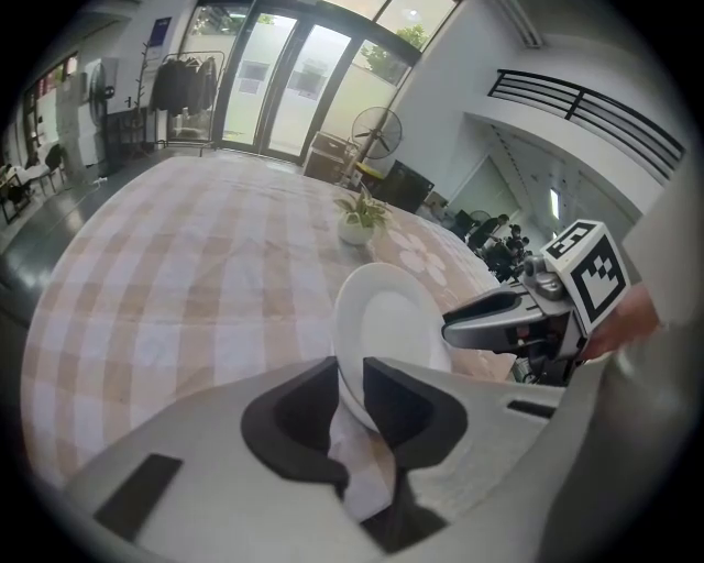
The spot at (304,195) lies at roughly 12.7 inches from the camera.
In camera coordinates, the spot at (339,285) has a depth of 8.1 inches.
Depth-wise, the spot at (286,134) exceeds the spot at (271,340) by 78.2 inches.
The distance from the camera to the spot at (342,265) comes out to 9.1 inches.
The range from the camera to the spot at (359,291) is 5.5 inches.
